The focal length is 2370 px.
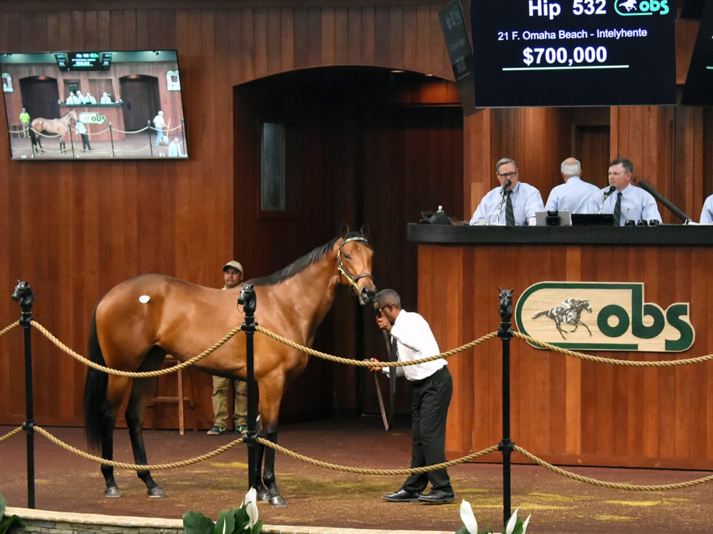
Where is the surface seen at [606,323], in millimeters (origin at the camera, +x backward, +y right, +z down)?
(-16994, 1791, 405)

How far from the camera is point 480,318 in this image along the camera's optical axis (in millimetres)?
17472

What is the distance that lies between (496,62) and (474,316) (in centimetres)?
188

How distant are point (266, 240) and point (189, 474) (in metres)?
4.83

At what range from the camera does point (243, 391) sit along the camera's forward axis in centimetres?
1968

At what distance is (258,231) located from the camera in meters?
21.1

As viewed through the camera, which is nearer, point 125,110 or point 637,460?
point 637,460

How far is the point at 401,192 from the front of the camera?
22.8m

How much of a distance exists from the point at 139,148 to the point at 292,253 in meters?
2.16

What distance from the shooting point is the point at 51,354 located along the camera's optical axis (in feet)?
68.3

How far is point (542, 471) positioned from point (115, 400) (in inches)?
128

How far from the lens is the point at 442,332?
699 inches

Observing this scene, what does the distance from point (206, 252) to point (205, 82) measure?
4.79 ft

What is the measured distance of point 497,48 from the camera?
17.4 metres

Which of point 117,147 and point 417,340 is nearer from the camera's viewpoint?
point 417,340

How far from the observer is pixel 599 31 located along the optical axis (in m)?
17.1

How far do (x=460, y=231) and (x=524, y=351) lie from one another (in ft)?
3.28

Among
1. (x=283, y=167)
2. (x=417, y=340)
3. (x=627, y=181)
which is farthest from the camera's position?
(x=283, y=167)

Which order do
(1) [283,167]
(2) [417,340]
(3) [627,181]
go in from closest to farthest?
(2) [417,340] < (3) [627,181] < (1) [283,167]

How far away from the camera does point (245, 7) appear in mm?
20300

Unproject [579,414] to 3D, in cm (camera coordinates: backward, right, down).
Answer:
(-1727, 162, 108)

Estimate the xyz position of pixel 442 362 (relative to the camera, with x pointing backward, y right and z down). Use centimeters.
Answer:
(-1496, 54, 60)

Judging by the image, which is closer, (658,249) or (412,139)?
(658,249)
